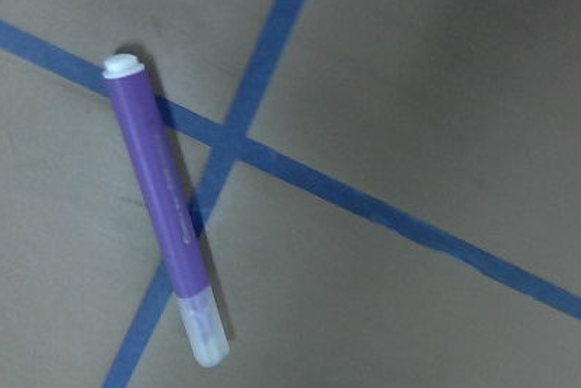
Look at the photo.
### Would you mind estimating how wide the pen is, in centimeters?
About 1.5 cm.

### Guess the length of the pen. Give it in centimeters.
Roughly 14.0 cm at its longest.

